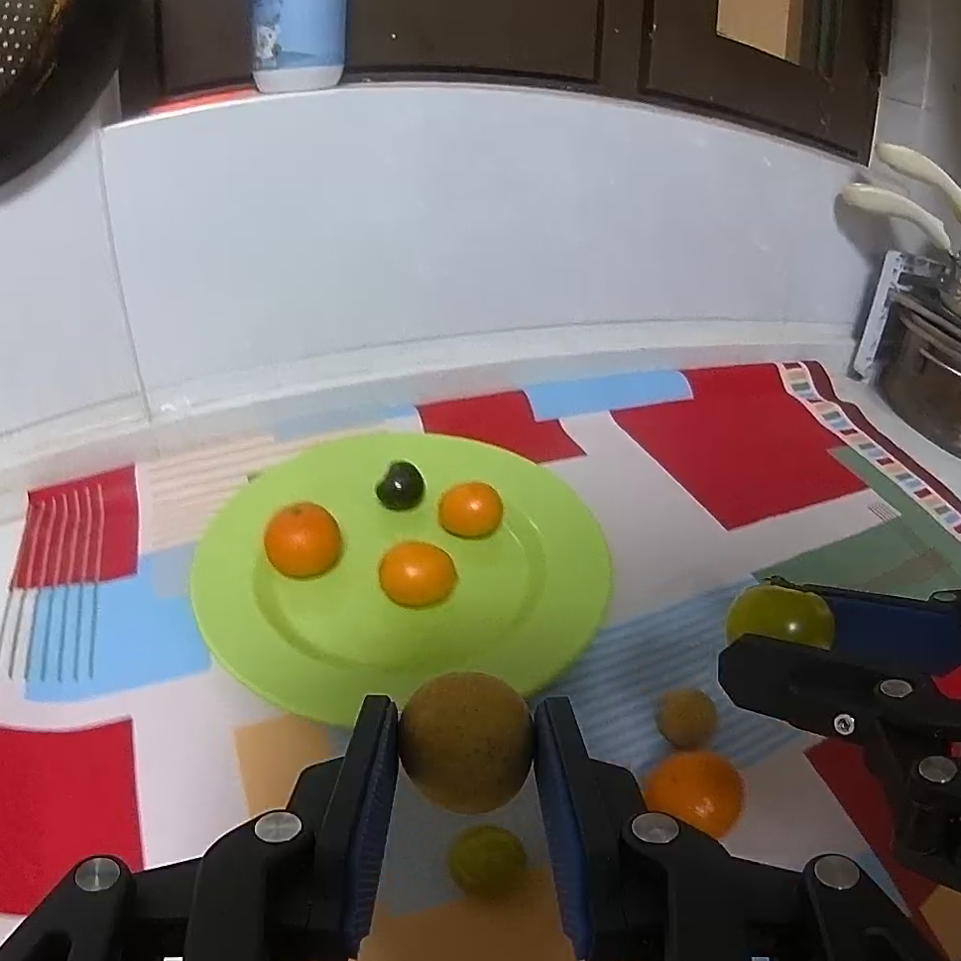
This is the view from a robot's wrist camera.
> From the camera's view, which side of the round brown fruit @ (465, 743) should I push, right or left, to slide it away from the orange fruit @ (695, 788)?
Right.
> Cropping in from just one edge, from which edge, top or bottom, would the small green fruit @ (488, 861) survive longer than the green tomato @ (778, 614)?
Top.
